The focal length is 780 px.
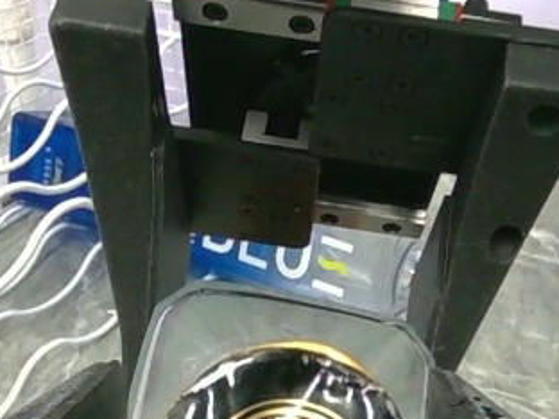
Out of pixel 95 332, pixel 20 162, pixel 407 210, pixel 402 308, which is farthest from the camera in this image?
pixel 20 162

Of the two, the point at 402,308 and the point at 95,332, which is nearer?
the point at 402,308

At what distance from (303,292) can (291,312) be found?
24.7 cm

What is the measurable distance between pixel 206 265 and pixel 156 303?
10.04 inches

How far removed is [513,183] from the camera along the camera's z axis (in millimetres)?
176

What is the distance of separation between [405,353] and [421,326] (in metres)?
0.032

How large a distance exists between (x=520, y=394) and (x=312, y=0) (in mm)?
281

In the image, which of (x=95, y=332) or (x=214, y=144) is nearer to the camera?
(x=214, y=144)

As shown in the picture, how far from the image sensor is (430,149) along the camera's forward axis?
7.70 inches

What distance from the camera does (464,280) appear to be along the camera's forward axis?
18.7 centimetres

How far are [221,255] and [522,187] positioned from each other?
0.924ft

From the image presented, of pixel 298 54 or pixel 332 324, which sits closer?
pixel 332 324

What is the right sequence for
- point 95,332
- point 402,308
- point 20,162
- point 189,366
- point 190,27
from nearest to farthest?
point 189,366 → point 190,27 → point 402,308 → point 95,332 → point 20,162

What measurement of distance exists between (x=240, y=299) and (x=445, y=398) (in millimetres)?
65

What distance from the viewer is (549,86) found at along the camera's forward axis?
16.0 cm

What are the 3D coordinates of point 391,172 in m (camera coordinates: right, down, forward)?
(0.032, -0.010, 0.224)

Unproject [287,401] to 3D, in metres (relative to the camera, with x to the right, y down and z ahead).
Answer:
(0.001, 0.022, 0.088)

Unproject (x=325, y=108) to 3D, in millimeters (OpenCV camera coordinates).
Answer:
(11, -24, 192)

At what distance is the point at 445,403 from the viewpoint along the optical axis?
12.8 cm

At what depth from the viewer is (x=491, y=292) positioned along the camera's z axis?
0.619ft

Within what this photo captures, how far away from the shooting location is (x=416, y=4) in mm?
172

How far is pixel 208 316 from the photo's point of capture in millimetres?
175

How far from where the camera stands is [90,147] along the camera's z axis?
18.4 cm
